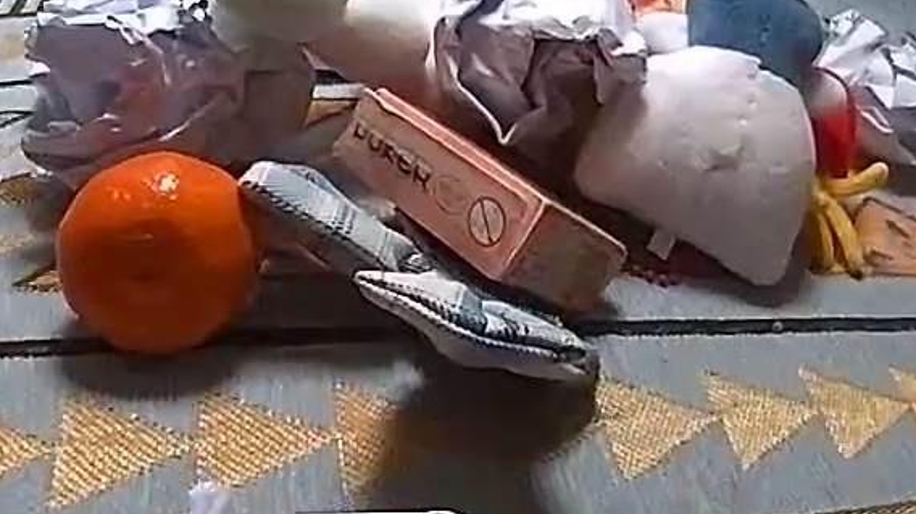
(1) From this photo, how wide is the rectangular carton seen at <489, 216>?
a: 3.3 cm b: 2.1 cm
Solution: b
(2) Guess the length of the rectangular carton seen at <489, 216>.
a: 3.7 cm b: 2.0 cm c: 6.6 cm d: 11.9 cm
Solution: c
(3) Determine the physical width of the orange seen at <158, 253>.
a: 12.4 cm b: 6.9 cm c: 22.4 cm d: 3.8 cm
Solution: d
